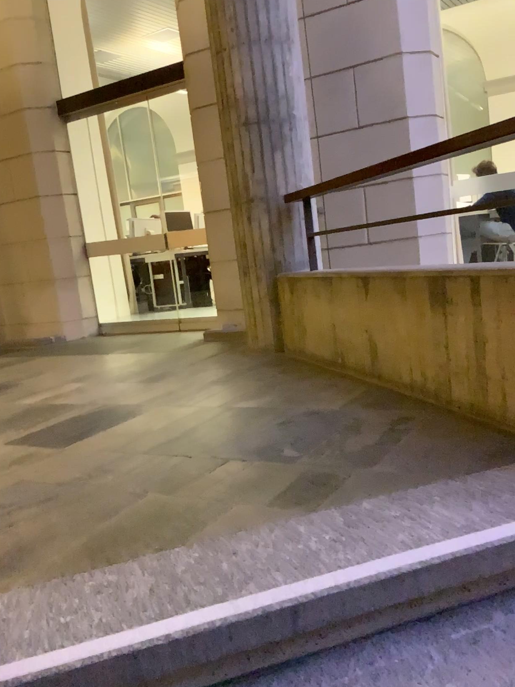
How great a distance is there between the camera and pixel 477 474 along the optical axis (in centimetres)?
179

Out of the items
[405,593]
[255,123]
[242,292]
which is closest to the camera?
[405,593]

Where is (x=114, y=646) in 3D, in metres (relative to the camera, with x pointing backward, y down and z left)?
(-1.19, 0.54, 0.26)

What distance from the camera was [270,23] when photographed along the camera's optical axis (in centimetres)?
379

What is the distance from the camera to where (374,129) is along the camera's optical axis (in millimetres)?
4464

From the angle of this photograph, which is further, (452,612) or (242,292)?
(242,292)

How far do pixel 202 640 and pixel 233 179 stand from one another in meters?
3.24

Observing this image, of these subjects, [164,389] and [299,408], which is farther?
[164,389]

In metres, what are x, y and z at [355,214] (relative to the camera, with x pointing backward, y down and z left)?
(-4.45, -0.86, -0.65)

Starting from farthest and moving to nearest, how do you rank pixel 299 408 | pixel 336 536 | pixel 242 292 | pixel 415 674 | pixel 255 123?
pixel 242 292 > pixel 255 123 > pixel 299 408 > pixel 336 536 > pixel 415 674

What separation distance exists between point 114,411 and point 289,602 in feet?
6.24

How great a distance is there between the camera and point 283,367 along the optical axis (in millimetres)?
3587

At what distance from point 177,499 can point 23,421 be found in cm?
149

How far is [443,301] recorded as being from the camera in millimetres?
2377

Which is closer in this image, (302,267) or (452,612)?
(452,612)

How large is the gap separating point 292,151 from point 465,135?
1869 mm

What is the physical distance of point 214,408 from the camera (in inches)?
113

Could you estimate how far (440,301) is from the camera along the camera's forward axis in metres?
2.40

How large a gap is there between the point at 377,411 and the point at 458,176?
3.02 metres

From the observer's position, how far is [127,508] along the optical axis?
1836 millimetres

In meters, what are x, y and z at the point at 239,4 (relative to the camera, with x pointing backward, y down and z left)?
(-3.82, -1.93, 0.10)

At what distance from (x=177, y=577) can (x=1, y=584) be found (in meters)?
0.41

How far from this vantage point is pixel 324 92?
4572mm
